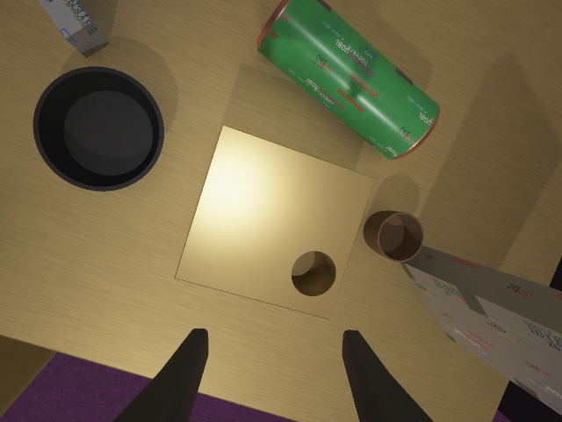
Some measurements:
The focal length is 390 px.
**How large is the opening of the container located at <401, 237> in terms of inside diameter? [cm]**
3.5

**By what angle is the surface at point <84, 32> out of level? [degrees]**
90

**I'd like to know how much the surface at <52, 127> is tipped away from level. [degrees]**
70

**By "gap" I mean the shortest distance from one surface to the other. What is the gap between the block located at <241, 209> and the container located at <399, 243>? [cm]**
2.5

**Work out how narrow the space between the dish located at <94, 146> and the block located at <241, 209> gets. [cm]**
3.3

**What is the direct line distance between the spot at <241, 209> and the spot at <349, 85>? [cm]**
10.9

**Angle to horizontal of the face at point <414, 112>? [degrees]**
1

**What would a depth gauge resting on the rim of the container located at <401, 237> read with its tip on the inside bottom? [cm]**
2.7

